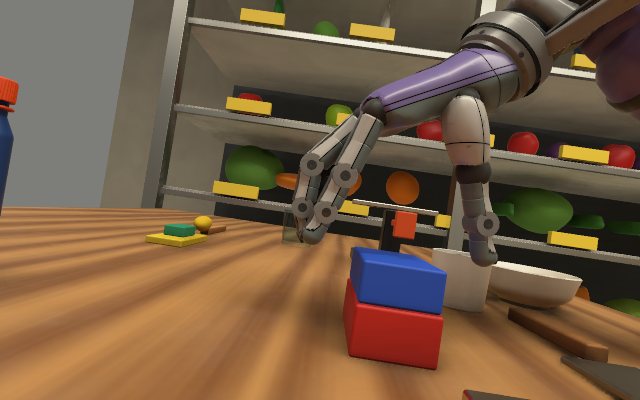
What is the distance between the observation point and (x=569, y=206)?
6.413 ft

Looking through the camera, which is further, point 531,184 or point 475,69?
point 531,184

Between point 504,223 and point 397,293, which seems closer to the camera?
point 397,293

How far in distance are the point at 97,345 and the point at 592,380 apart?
276 mm

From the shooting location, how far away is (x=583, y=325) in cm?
36.7

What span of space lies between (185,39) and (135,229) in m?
1.513

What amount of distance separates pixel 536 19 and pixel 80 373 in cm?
31.7

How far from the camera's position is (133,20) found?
4056mm

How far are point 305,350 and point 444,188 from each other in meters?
2.691

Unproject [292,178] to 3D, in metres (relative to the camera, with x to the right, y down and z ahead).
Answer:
(-0.158, -0.123, 2.012)

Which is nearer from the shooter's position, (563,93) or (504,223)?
(563,93)

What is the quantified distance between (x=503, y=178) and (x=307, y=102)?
1.522 metres

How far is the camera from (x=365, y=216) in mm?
1742

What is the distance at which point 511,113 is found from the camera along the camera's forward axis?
2.401 meters

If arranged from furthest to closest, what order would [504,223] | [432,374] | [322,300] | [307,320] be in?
[504,223] > [322,300] > [307,320] > [432,374]

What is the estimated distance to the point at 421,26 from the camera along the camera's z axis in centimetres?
231.7

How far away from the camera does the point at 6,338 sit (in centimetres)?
16.0

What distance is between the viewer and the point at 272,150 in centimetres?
273.9

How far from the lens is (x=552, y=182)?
7.401 feet

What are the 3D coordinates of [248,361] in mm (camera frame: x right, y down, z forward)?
(-35, 79, 173)

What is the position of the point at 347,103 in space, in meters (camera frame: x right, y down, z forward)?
(0.214, -0.752, 2.737)

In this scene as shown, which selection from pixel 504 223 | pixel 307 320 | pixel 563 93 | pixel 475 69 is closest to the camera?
pixel 475 69

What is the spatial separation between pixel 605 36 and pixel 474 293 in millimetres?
235
